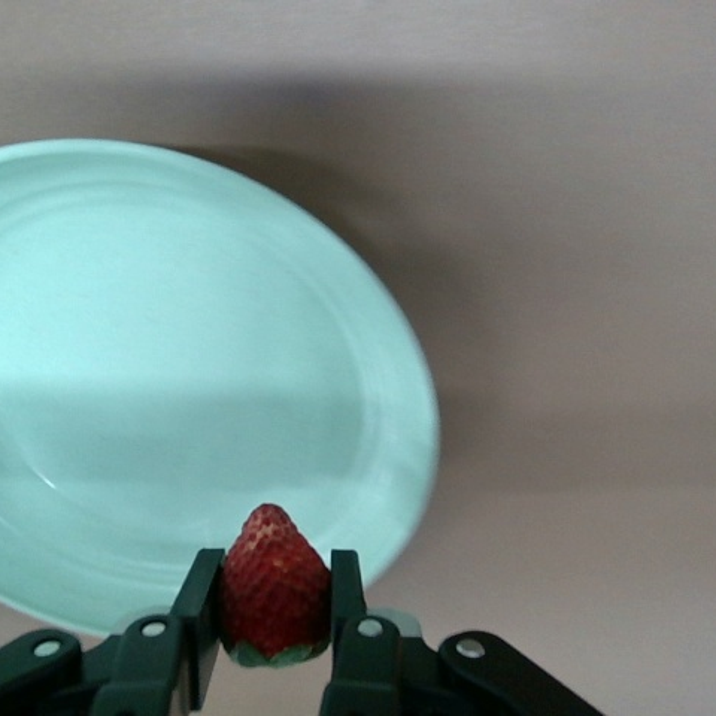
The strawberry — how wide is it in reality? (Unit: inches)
The real width of the strawberry is roughly 1.1 inches.
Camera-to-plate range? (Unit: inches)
The plate sits 8.1 inches from the camera.
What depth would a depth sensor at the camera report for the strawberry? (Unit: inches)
The photo places the strawberry at a depth of 5.5 inches.
